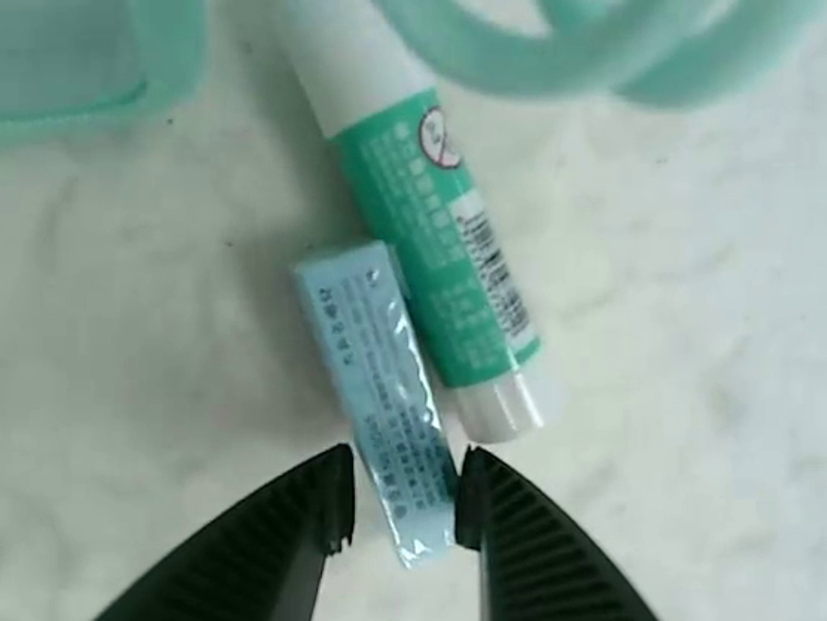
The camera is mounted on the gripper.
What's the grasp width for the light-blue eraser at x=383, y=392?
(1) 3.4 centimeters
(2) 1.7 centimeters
2
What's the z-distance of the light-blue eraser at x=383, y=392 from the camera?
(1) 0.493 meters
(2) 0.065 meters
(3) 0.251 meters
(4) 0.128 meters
4
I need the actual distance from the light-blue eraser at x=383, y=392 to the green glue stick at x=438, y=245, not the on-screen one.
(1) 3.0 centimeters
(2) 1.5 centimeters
1
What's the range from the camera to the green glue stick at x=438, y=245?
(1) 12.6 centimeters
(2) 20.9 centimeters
1
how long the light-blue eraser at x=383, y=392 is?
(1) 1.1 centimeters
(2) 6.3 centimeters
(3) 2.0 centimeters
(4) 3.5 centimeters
2
